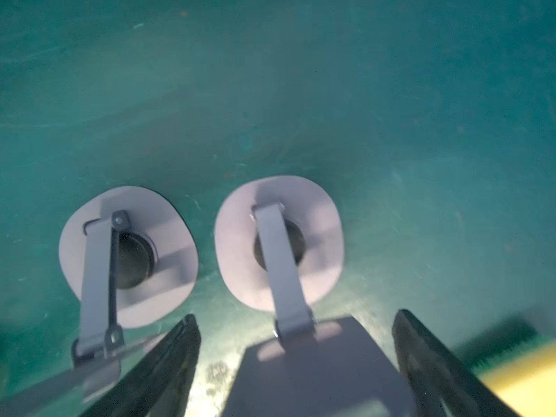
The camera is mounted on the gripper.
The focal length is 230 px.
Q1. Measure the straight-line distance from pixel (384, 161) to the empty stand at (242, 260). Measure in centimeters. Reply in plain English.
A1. I get 11.0 cm.

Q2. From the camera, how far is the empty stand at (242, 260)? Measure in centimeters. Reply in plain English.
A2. Somewhere near 15.6 cm.

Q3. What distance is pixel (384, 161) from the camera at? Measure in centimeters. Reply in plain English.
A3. 14.5 cm, roughly.

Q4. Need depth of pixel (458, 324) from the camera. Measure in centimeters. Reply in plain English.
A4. I'd say 15.8 cm.

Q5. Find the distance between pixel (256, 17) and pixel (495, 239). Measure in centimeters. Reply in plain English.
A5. Around 20.4 cm, point to point.

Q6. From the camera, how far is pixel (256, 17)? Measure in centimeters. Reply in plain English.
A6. I'd say 13.7 cm.

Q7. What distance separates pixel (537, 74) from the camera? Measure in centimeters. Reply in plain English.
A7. Pixel (537, 74) sits about 13.4 cm away.

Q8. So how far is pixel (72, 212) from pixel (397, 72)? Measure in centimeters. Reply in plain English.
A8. I get 22.2 cm.

